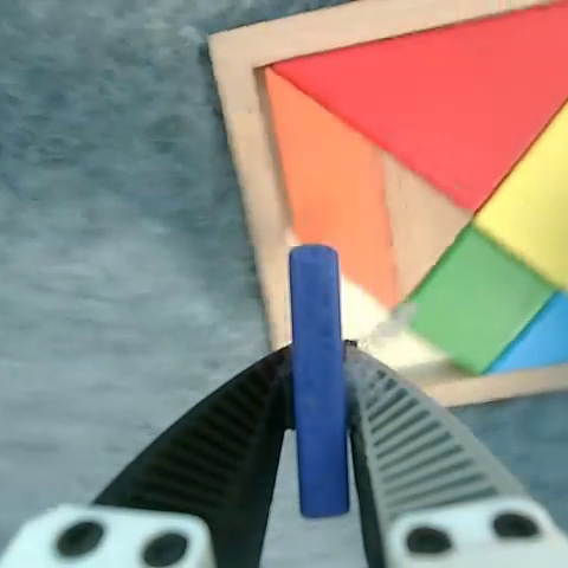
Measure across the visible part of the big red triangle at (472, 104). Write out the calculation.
Actual size: about 4.3 cm
Edges: (455, 26), (491, 192)
Size in the image = sqrt((491 - 455)^2 + (192 - 26)^2) = 170 px
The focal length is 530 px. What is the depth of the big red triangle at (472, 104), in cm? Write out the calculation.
Depth = focal length * actual size / size in the image = 530 * 4.3 / 170 = 13.4 cm
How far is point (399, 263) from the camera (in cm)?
15.5
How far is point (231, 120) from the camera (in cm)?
14.3
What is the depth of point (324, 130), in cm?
14.4
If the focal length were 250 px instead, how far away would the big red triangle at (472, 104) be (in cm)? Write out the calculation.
Depth = focal length * actual size / size in the image = 250 * 4.3 / 170 = 6.3 cm
